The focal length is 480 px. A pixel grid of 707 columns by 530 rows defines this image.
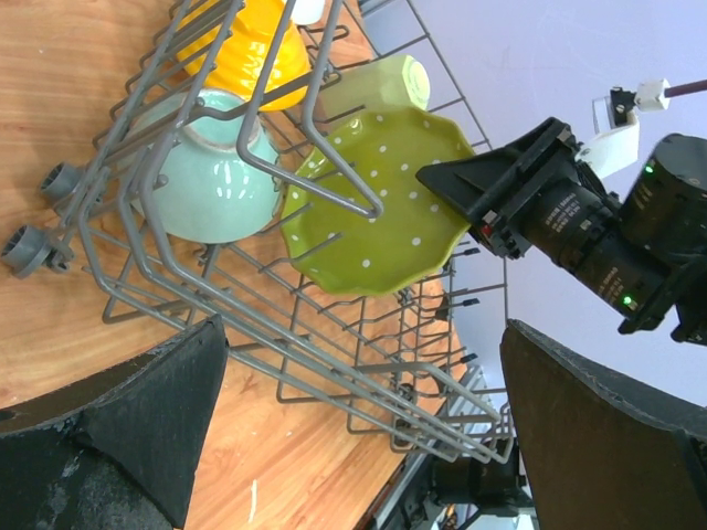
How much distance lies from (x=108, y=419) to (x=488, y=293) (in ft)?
2.872

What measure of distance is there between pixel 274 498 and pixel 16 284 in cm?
27.9

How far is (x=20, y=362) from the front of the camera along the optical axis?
29.6 centimetres

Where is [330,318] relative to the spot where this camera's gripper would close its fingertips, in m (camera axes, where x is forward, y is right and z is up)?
(0.411, -0.029, -0.044)

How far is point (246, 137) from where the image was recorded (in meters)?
0.213

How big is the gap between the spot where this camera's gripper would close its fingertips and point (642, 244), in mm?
226

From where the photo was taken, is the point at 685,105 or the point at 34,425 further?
the point at 685,105

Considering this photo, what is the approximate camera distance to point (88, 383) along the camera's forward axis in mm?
91

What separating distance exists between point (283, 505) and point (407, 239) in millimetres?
272

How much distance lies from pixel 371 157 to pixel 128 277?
22.8 centimetres

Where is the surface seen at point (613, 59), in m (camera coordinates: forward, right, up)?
(0.726, 0.405, 0.320)

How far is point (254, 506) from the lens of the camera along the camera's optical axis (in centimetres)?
41.5

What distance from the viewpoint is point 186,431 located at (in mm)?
114

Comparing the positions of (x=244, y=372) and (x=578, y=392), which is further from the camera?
(x=244, y=372)

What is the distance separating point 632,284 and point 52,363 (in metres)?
0.380

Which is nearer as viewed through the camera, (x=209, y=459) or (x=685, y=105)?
(x=209, y=459)

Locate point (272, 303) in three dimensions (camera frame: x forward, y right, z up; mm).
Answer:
(488, -82, -39)

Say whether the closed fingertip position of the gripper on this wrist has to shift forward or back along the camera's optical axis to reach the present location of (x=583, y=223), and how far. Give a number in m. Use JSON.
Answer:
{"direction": "forward", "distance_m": 0.176}

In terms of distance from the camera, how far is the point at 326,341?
547 millimetres

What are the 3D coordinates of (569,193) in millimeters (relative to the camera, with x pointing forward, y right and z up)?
(337, 155, 51)

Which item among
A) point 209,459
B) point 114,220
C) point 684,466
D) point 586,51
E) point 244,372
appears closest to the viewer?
point 684,466

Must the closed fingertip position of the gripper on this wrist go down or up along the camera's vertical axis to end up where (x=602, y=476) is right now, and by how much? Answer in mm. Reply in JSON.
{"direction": "down", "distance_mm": 20}

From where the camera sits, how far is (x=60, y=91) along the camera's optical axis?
0.356 meters

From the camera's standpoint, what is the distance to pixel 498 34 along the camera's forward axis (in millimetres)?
799

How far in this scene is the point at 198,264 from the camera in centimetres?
41.7

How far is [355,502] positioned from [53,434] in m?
0.523

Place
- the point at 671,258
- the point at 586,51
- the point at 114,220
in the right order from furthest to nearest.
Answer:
the point at 586,51
the point at 114,220
the point at 671,258
